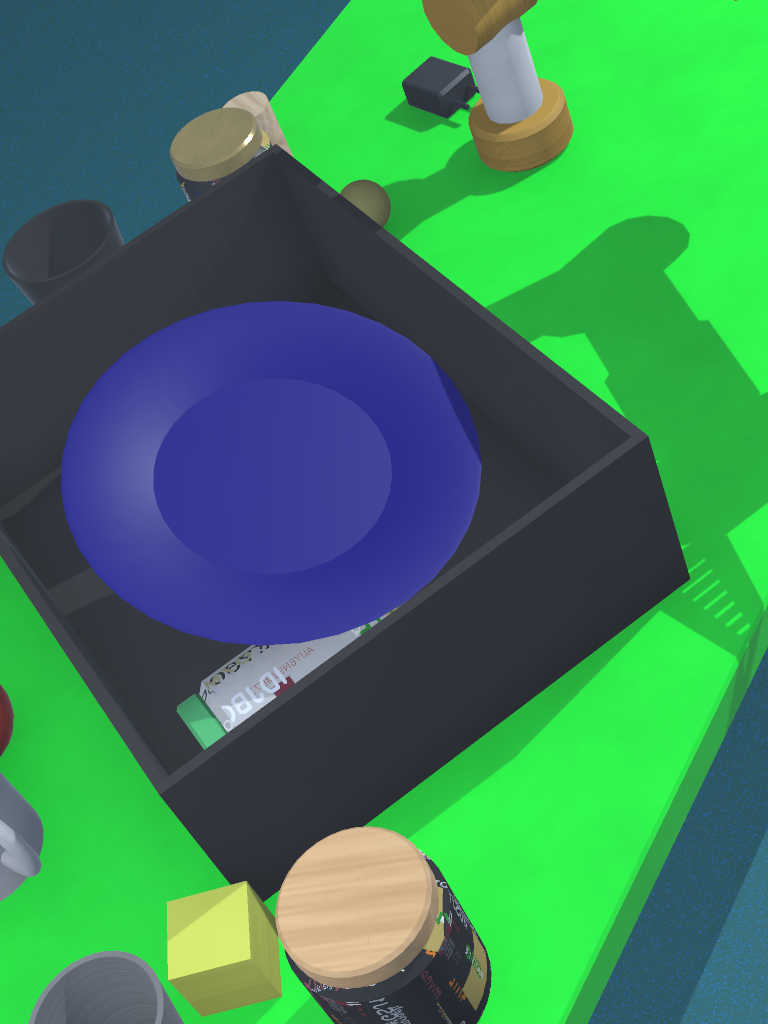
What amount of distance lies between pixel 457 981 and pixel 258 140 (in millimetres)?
620

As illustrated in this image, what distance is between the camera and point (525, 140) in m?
1.183

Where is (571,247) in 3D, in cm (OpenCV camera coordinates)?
(12.8, -18.1, 113.8)

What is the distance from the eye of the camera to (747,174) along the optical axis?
3.704ft

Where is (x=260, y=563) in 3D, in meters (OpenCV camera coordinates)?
(-0.067, 0.028, 0.901)

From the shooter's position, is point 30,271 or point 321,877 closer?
point 321,877

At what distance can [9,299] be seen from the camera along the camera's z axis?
2.533m

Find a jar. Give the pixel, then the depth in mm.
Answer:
(381, 933), 733 mm

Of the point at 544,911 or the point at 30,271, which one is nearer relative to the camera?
the point at 544,911

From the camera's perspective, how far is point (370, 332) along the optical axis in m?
0.978

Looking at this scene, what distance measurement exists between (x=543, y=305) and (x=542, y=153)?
14.7 cm

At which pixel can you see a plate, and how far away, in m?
[271,473], 0.934 m

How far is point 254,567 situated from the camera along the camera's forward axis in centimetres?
90.0

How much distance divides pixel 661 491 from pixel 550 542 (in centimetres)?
7.1

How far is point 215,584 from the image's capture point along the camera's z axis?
88.8 centimetres

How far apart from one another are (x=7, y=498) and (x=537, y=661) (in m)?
0.433

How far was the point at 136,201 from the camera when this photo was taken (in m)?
2.596

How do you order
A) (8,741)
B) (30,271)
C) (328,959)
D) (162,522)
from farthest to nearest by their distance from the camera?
(30,271), (8,741), (162,522), (328,959)

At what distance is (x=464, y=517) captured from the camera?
90.6 centimetres
